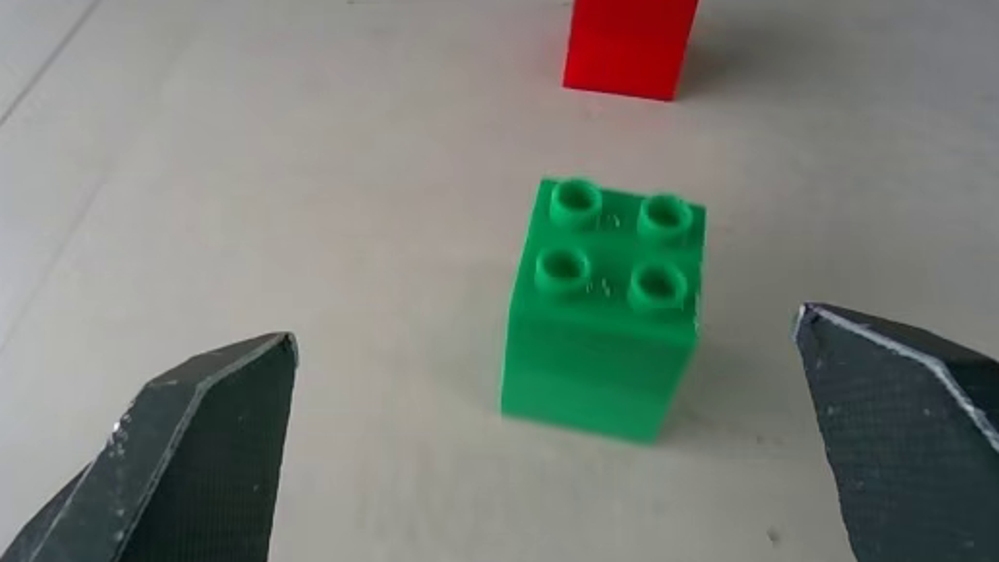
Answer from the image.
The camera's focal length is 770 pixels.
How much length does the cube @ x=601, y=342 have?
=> 44 millimeters
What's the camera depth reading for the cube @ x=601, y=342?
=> 126 millimeters
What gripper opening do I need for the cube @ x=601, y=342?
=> 30 millimeters
